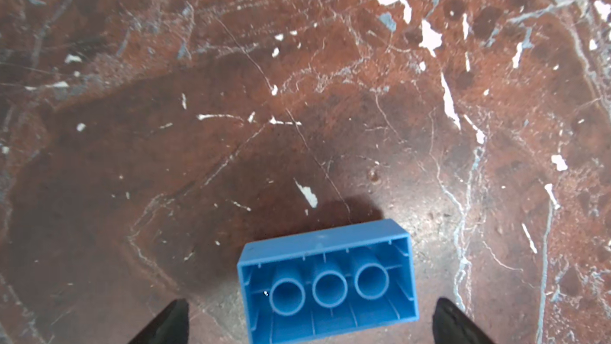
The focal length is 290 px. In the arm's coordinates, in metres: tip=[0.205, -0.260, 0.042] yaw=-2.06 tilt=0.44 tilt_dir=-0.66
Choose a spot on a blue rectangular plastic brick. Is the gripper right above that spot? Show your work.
Blue rectangular plastic brick: pixel (324, 283)
Going straight down, the gripper lands at: (304, 297)
Error right in the image ≈ 0.008 m
Error up in the image ≈ 0.003 m
Image right, in the arm's axes = (cos(yaw), sin(yaw)) = (cos(-2.06), sin(-2.06)) = (-0.470, -0.883)
Image up, in the arm's axes = (-sin(yaw), cos(yaw)) = (0.883, -0.470)
Move = error right * image right + error up * image up = 0.008 * (-0.470, -0.883) + 0.003 * (0.883, -0.470) = (-0.001, -0.008) m
New position = tip + move = (0.205, -0.260) + (-0.001, -0.008) = (0.204, -0.268) m
Distance to move = sqrt((-0.001)^2 + (-0.008)^2) = 0.008 m
Lined up (within 0.02 m)? 0.008 < 0.02, so yes
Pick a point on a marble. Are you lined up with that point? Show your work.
Marble: pixel (168, 63)
Going straight down, the gripper lands at: (304, 297)
Error right in the image ≈ -0.055 m
Error up in the image ≈ 0.084 m
Image right, in the arm's axes = (cos(yaw), sin(yaw)) = (cos(-2.06), sin(-2.06)) = (-0.470, -0.883)
Image up, in the arm's axes = (-sin(yaw), cos(yaw)) = (0.883, -0.470)
Move = error right * image right + error up * image up = -0.055 * (-0.470, -0.883) + 0.084 * (0.883, -0.470) = (0.100, 0.009) m
New position = tip + move = (0.205, -0.260) + (0.100, 0.009) = (0.305, -0.251) m
Distance to move = sqrt(0.100^2 + 0.009^2) = 0.100 m
Lined up (within 0.02 m)? 0.100 >= 0.02, so no
